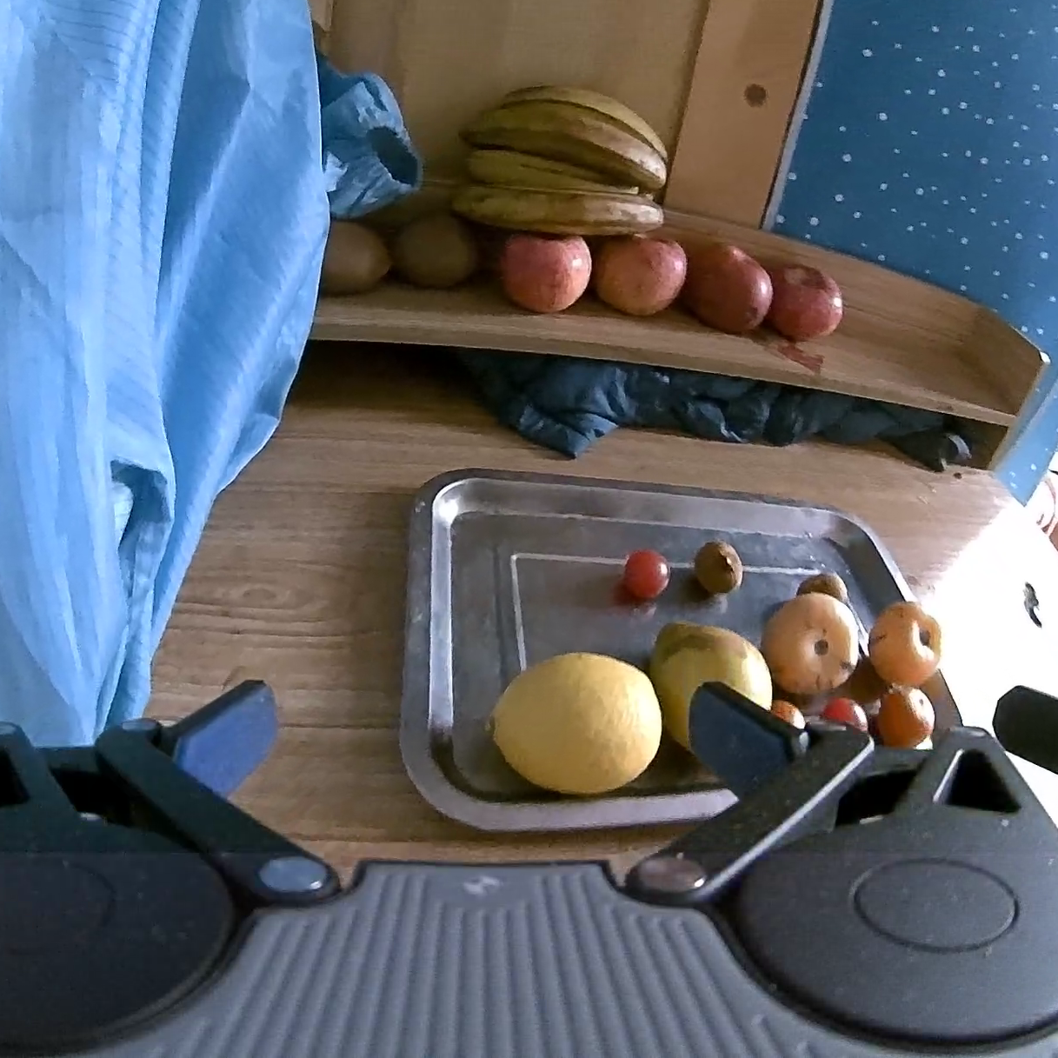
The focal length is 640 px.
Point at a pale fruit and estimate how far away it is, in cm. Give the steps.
Location: (575, 722)
Edge pixels: (560, 792), (593, 653)
Apparent size = √((593 - 560)² + (792 - 653)²) = 143 px
Actual size ≈ 5.3 cm
Depth = focal length · actual size / apparent size = 640 · 5.3 / 143 = 23.7 cm
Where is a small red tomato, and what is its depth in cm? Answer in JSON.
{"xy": [643, 573], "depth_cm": 32.1}
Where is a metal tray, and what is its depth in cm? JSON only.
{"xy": [513, 557], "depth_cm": 34.0}
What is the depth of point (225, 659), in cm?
26.8
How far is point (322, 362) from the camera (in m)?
0.457
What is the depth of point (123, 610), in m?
0.206
